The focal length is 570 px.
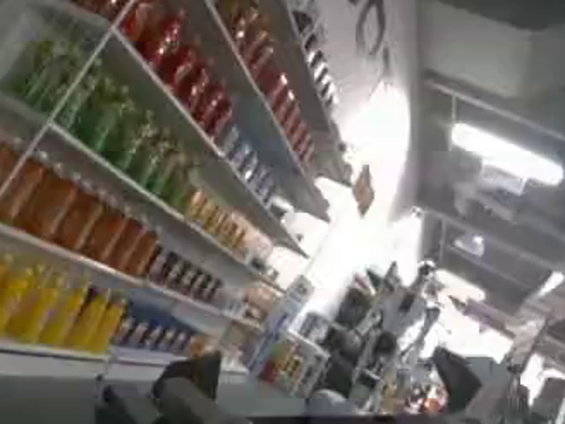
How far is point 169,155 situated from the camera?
2.187 meters

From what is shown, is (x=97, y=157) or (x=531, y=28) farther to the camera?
(x=531, y=28)

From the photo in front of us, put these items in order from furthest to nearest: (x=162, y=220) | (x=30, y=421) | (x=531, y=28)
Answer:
(x=531, y=28), (x=162, y=220), (x=30, y=421)

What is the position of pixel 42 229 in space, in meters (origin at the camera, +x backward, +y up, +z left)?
(-1.698, -0.052, 0.706)

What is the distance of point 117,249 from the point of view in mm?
2163

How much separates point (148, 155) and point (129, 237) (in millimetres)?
379

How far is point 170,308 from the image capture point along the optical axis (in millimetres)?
2880

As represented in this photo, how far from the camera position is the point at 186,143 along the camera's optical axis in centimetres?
233.7

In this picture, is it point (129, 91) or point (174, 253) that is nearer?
point (129, 91)

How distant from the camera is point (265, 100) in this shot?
2.505 meters

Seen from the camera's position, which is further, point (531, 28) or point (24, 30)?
point (531, 28)

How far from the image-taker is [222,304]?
3.598 m

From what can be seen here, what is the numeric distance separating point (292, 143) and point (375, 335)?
95.77 inches

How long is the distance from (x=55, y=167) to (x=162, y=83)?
42.1 cm

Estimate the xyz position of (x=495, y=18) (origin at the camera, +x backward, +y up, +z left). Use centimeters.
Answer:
(-451.7, 154.9, -170.7)

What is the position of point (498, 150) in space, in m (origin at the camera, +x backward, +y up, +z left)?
(-6.221, 0.681, -2.400)

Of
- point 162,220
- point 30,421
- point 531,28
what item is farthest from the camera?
point 531,28

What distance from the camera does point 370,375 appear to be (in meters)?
4.849

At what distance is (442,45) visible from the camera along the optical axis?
532.0cm

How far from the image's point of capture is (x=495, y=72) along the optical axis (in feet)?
16.900

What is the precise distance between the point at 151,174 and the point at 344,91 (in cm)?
263.3

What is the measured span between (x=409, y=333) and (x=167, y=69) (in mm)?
3491

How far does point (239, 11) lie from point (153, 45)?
1.512 feet
